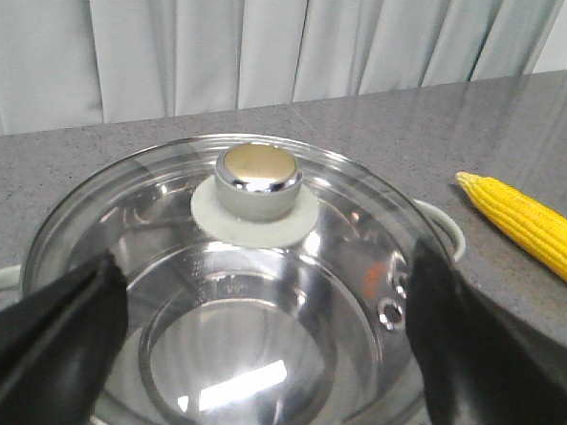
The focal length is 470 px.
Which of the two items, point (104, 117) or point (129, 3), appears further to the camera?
point (104, 117)

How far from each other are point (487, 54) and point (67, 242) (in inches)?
32.87

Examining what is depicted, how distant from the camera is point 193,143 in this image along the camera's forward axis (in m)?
0.348

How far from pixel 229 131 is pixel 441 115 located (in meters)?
0.353

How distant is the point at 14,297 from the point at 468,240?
442 mm

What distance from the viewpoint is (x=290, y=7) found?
0.624m

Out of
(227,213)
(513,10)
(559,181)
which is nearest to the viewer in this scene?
(227,213)

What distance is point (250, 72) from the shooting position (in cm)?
66.5

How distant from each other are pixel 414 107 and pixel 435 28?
0.137 metres

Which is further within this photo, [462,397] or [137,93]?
[137,93]

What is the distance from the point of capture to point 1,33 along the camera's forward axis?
49.6 centimetres

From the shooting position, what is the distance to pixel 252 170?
231 mm

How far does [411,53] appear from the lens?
2.554 feet

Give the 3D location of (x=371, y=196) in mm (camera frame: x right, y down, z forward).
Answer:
(62, -12, 330)

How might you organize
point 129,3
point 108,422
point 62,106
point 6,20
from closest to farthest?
point 108,422
point 6,20
point 129,3
point 62,106

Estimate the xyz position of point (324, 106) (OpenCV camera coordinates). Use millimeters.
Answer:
(65, -168, 736)

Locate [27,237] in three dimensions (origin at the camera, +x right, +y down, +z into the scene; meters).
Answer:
(-0.241, 0.023, 0.445)

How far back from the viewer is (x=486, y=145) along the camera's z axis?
69.4cm

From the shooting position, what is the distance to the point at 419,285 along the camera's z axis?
105 mm

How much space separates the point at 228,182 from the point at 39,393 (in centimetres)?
15.9

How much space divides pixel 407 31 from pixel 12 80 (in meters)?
0.569

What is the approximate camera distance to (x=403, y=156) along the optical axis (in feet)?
2.110

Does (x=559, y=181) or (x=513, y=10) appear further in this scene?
(x=513, y=10)
